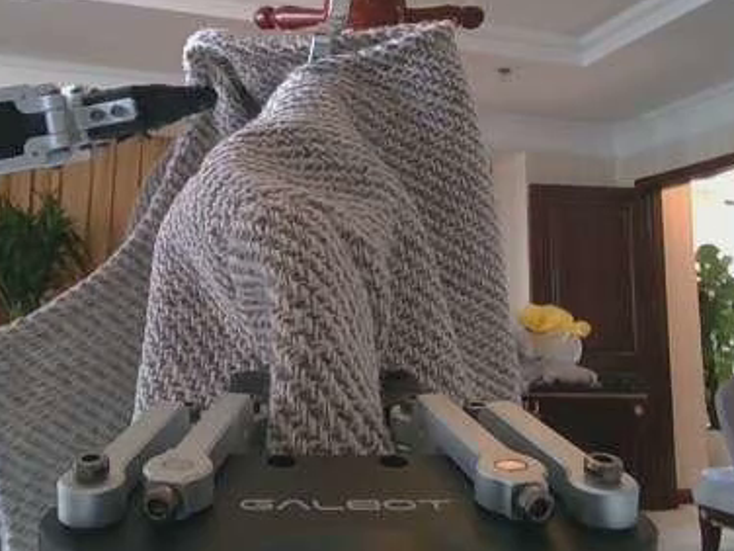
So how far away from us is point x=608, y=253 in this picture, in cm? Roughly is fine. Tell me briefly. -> The range from the camera to point x=608, y=253 is 521 cm.
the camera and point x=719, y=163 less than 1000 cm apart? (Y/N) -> Y
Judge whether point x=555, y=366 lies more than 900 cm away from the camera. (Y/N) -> N
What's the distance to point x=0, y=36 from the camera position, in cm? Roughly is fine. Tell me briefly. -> From the viewpoint of this photo, point x=0, y=36 is 376 cm away.
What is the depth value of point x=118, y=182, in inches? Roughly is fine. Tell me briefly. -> The distance from the camera to point x=118, y=182 is 193 in.
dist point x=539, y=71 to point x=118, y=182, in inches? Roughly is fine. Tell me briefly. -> A string stretched from point x=539, y=71 to point x=118, y=182 would measure 107 in.
